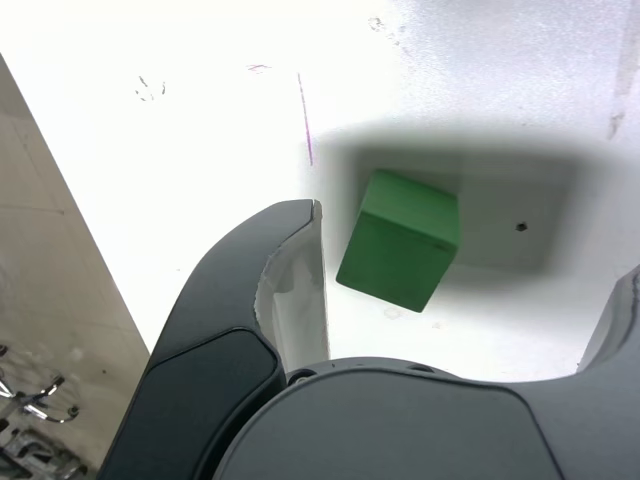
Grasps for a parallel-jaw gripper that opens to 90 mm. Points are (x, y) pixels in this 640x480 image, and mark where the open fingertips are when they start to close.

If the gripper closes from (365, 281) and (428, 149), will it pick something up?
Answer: Yes

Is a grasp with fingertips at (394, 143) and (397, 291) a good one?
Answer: Yes

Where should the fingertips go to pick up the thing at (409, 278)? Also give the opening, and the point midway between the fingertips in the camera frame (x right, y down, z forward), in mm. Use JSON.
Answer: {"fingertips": [[335, 204], [465, 250]], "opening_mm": 63, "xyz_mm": [38, -6, 181]}

